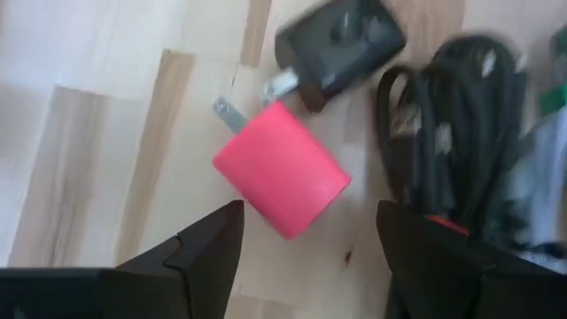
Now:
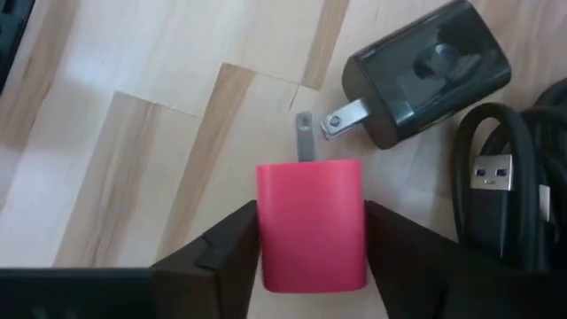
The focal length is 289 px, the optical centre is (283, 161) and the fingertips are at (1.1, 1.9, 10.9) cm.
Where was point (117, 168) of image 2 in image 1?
[67, 162]
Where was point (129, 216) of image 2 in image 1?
[86, 208]
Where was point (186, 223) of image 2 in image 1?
[145, 207]
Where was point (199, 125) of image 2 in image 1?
[147, 111]
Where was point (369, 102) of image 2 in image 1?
[297, 70]
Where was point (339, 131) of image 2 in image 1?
[276, 97]
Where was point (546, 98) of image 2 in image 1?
[438, 56]
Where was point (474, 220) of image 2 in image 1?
[396, 161]
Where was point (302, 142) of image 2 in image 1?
[246, 117]
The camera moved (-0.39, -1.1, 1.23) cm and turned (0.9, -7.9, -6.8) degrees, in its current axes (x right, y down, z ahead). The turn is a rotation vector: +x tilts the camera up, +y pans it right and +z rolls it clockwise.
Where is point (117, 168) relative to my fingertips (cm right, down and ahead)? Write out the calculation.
Same point in image 1: (67, 162)
Lens distortion: small
Corrected for the turn = (67, 162) rotated by (-0.9, 7.9, 6.8) degrees = (125, 145)
Shift in y = 145 - 168 = -23 px
Pixels from centre = 145 - 161 = -16 px
Depth = (focal length × move down - pixels from centre × move ahead) / shift = (289 × (-1.1) - (-16) × 1.23) / (-23) = (-317.9 - (-19.68)) / (-23) = -298.22 / (-23) = 13.0 cm
Right of the camera = (x - centre x) × depth / focal length = (117 - 283) × 13.0 / 289 = -7.5 cm
Down from the camera = (y - centre y) × depth / focal length = (168 - 161) × 13.0 / 289 = 0.3 cm
Offset = (right, down, depth) - fingertips = (-7.5, 0.3, 13.0) - (1.1, 1.9, 10.9) = (-8.6, -1.6, 2.1) cm
Between the fingers? no
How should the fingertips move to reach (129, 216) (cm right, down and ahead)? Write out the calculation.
Same point in image 1: (86, 208)
Lens distortion: small
Corrected for the turn = (86, 208) rotated by (-0.9, 7.9, 6.8) degrees = (135, 189)
Shift in y = 189 - 216 = -27 px
Pixels from centre = 189 - 161 = 28 px
Depth = (focal length × move down - pixels from centre × move ahead) / shift = (289 × (-1.1) - 28 × 1.23) / (-27) = (-317.9 - 34.44) / (-27) = -352.34 / (-27) = 13.0 cm
Right of the camera = (x - centre x) × depth / focal length = (129 - 283) × 13.0 / 289 = -6.9 cm
Down from the camera = (y - centre y) × depth / focal length = (216 - 161) × 13.0 / 289 = 2.5 cm
Offset = (right, down, depth) - fingertips = (-6.9, 2.5, 13.0) - (1.1, 1.9, 10.9) = (-8.0, 0.6, 2.1) cm
Between the fingers? no
